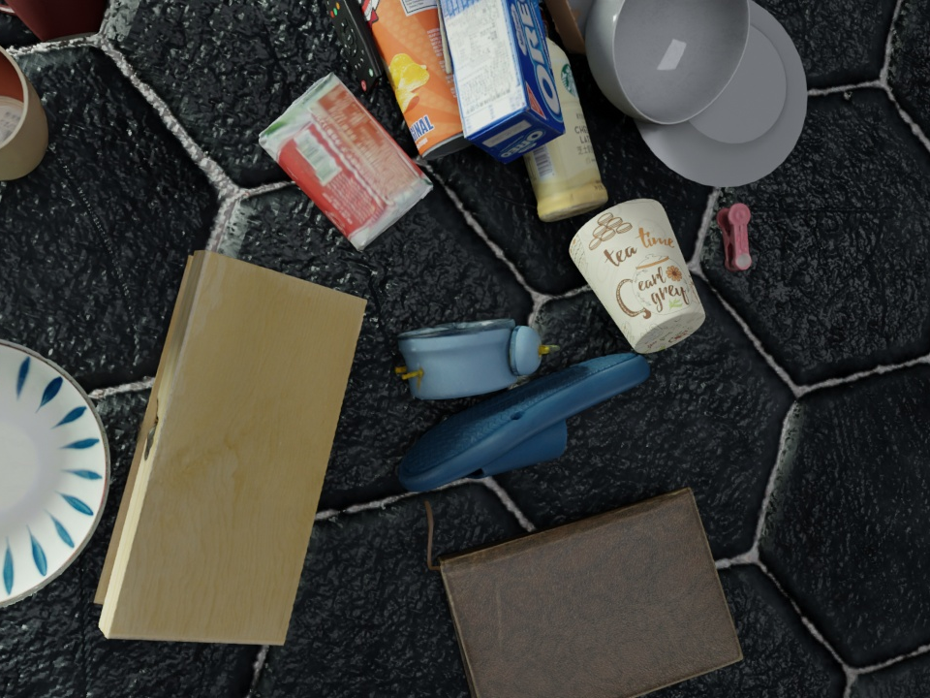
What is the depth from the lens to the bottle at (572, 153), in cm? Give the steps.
Edge pixels: (548, 41), (597, 209)
Real span across the view ≈ 13.8 cm
Span in the image = √((597 − 548)² + (209 − 41)²) = 175 px
Focal length ≈ 890 px
Depth = focal length × real span ÷ span in the image = 890 × 13.8 ÷ 175 = 70.2 cm
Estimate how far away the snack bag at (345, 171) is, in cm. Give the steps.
Edge pixels: (291, 104), (398, 220)
Real span across the view ≈ 12.0 cm
Span in the image = √((398 − 291)² + (220 − 104)²) = 158 px
Depth = focal length × real span ÷ span in the image = 890 × 12.0 ÷ 158 = 67.6 cm
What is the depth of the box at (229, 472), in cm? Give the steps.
Edge pixels: (276, 270), (184, 641)
Real span across the view ≈ 26.2 cm
Span in the image = √((276 − 184)² + (641 − 270)²) = 382 px
Depth = focal length × real span ÷ span in the image = 890 × 26.2 ÷ 382 = 61.0 cm
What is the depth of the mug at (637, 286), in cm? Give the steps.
Edge pixels: (605, 209), (673, 344)
Real span across the view ≈ 12.0 cm
Span in the image = √((673 − 605)² + (344 − 209)²) = 151 px
Depth = focal length × real span ÷ span in the image = 890 × 12.0 ÷ 151 = 70.7 cm
